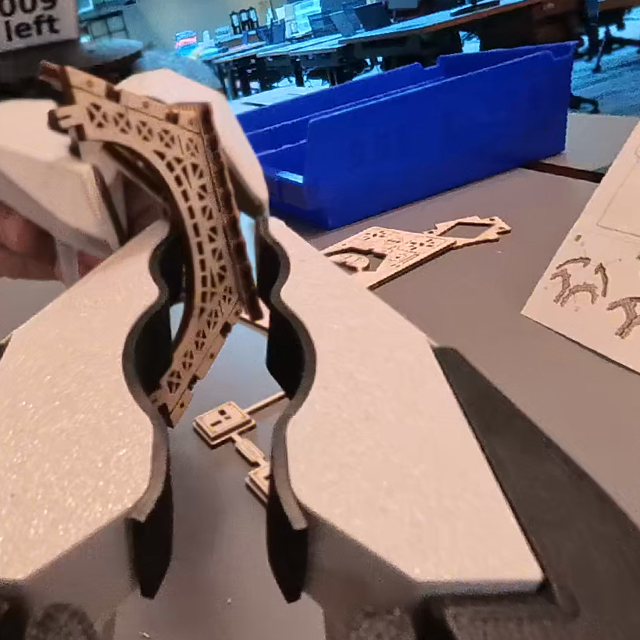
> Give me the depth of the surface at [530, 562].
Approximately 71 millimeters.
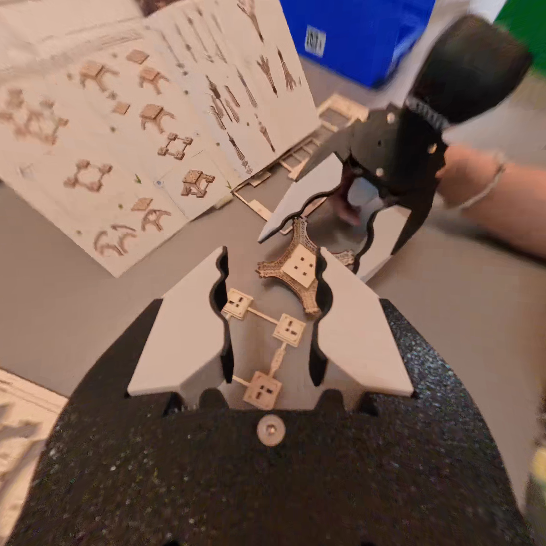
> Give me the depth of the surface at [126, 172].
Approximately 220 millimeters.
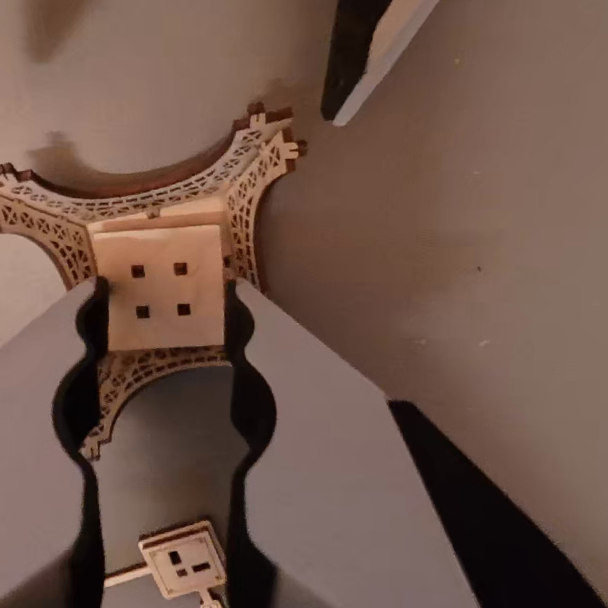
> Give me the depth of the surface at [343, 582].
Approximately 69 millimeters.
